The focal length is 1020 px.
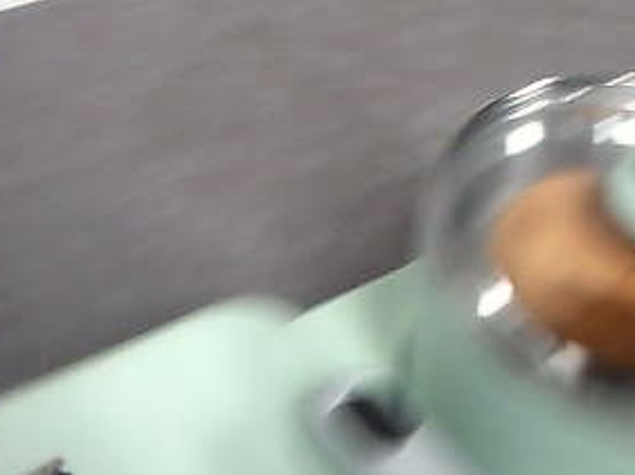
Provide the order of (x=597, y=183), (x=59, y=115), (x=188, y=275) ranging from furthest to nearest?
(x=59, y=115) → (x=188, y=275) → (x=597, y=183)

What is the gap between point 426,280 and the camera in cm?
31.6

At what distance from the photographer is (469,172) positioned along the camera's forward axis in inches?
14.01

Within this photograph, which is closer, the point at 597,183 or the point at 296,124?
the point at 597,183

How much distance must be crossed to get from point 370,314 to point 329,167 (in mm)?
158

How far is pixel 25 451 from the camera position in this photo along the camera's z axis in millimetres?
315

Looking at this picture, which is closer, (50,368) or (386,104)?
(50,368)

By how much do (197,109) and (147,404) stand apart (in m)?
0.263

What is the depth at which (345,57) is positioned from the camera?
23.76 inches

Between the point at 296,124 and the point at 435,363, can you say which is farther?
the point at 296,124

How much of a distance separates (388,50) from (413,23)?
33 millimetres

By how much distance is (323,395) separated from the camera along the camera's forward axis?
0.957 feet

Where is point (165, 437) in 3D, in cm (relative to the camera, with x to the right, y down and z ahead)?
(-4.7, 6.2, 32.1)

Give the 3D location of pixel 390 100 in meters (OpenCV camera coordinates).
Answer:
(0.042, -0.078, 0.578)

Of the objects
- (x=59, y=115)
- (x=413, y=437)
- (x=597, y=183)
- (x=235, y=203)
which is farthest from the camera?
(x=59, y=115)

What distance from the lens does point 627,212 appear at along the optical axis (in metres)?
0.309

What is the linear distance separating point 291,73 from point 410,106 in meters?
0.072

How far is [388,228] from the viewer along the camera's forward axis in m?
0.508

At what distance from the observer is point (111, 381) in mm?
335

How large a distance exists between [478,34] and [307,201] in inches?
7.30

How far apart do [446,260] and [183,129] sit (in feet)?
0.870

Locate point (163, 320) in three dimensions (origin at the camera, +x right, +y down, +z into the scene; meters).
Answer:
(-0.068, 0.037, 0.459)

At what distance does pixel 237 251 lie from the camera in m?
0.491
